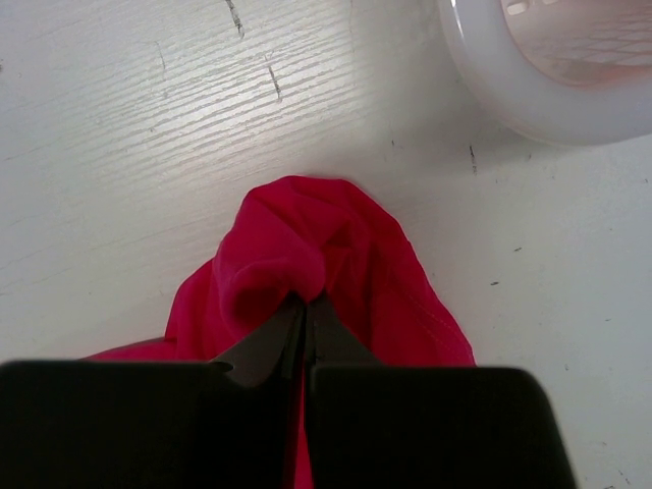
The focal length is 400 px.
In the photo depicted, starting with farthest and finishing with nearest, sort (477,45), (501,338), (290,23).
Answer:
(501,338) → (290,23) → (477,45)

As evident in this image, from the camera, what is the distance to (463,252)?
8.39 inches

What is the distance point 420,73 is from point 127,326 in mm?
200

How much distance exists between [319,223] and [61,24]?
0.476ft

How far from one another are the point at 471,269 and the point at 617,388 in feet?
0.42

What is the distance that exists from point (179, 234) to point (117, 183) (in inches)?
1.51

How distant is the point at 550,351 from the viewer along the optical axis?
23.2cm

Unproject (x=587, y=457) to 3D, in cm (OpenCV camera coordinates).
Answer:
(16.9, 13.4, 25.5)

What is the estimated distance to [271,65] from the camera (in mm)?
184

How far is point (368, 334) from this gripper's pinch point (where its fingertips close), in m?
0.07

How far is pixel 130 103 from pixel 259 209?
79mm

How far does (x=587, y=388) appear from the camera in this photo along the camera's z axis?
0.789 feet

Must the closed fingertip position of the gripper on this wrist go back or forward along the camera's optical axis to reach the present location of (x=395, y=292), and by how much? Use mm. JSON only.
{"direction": "forward", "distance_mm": 55}

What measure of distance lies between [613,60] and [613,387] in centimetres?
18.6

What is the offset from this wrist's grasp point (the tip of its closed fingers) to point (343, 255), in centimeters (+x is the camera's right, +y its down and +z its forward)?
(1.5, -1.4, 4.5)

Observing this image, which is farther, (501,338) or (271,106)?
(501,338)

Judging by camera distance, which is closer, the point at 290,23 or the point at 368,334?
the point at 290,23

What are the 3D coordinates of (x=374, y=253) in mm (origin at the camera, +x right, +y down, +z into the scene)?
(24, 1, 201)

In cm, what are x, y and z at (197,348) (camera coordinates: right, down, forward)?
(-6.8, 5.2, 21.1)

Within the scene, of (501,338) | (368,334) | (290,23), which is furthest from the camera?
(501,338)

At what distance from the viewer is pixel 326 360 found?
8.1cm

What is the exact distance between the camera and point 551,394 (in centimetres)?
24.1

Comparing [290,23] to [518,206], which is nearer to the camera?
[290,23]

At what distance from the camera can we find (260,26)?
0.18 m

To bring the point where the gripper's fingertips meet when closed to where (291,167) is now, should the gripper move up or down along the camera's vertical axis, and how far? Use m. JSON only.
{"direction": "up", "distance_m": 0.058}

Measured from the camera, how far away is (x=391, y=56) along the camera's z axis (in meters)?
0.18

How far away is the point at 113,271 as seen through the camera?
0.683 ft
